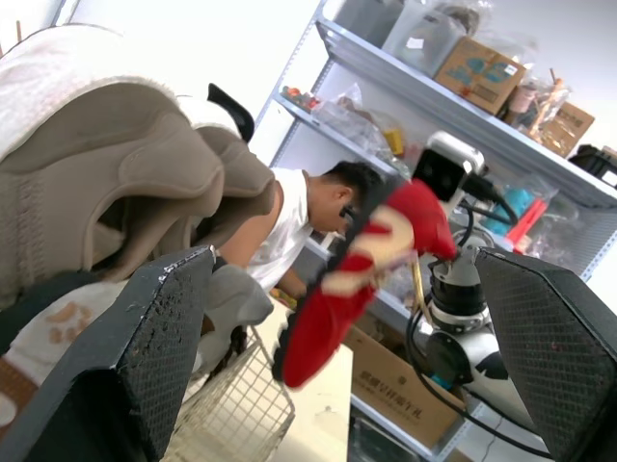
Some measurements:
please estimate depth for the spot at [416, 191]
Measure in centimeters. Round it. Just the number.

24

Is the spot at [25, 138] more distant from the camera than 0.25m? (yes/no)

No.

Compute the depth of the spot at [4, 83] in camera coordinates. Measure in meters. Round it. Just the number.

0.16

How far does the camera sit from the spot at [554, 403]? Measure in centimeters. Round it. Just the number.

7

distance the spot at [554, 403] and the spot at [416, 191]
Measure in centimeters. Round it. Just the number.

18

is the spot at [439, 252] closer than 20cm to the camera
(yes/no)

No.

